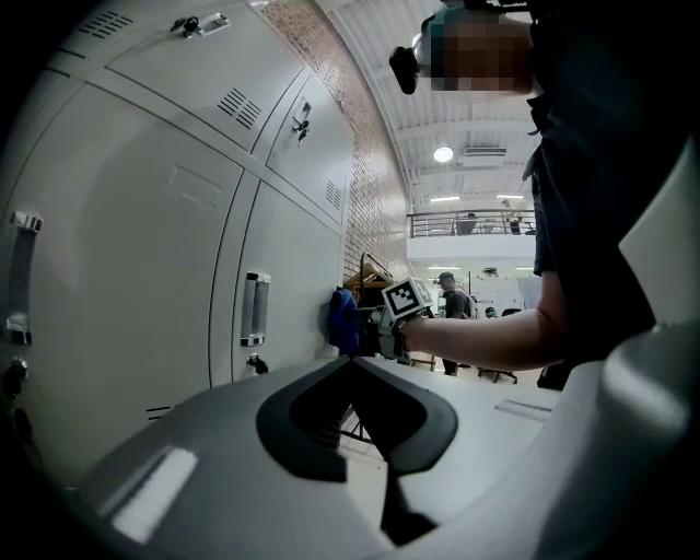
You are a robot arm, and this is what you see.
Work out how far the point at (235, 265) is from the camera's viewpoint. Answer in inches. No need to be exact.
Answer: 8
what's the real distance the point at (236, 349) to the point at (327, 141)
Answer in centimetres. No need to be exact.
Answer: 52
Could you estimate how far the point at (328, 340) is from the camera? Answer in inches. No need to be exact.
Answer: 16
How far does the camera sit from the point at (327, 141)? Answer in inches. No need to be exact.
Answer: 15
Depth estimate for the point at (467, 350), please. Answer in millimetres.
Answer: 239
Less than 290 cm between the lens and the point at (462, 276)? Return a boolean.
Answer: False
